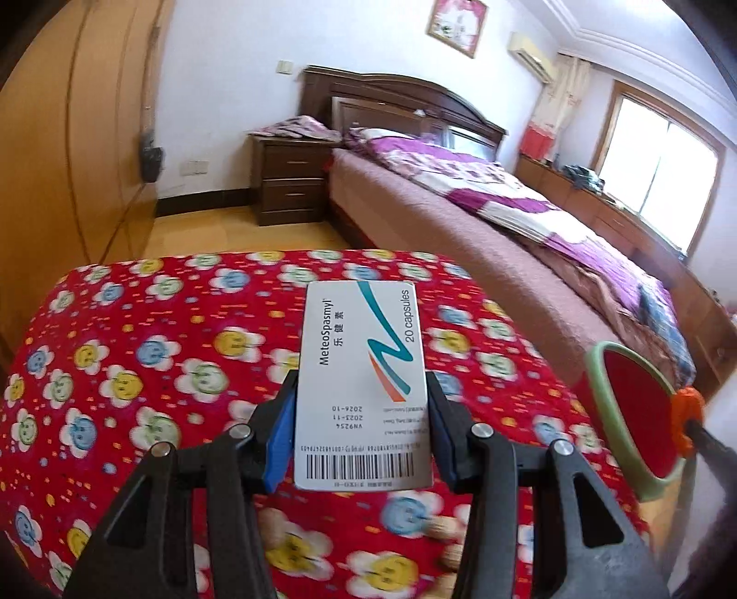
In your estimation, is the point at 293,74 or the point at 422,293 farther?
the point at 293,74

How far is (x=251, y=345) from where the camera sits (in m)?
0.214

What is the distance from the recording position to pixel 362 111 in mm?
1545

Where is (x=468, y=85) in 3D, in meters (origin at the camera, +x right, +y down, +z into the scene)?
(0.911, -1.931, 1.810)

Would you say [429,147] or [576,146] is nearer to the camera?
[429,147]

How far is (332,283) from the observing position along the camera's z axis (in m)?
0.126

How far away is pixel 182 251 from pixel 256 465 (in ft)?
4.844

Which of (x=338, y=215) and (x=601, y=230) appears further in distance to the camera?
(x=601, y=230)

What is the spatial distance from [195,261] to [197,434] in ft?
0.669

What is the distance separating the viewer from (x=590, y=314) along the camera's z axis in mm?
617

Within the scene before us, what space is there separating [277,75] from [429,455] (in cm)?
191.3

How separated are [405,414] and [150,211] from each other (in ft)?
5.621

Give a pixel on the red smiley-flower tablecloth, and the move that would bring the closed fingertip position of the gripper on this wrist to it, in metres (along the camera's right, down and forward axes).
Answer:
[138, 369], offset (-0.177, 0.016, 0.035)

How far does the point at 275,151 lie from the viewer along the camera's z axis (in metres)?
1.285

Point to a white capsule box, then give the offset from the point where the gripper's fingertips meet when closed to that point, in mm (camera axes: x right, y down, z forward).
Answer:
[362, 387], offset (-1, -4, -30)

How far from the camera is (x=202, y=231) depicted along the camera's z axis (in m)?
1.370

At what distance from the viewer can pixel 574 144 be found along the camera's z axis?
88.34 inches

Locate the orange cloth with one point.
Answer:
[683,416]

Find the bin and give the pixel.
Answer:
(608, 415)

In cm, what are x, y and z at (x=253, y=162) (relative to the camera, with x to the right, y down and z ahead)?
(-68.3, -86.8, 147.7)

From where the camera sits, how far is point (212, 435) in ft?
0.490
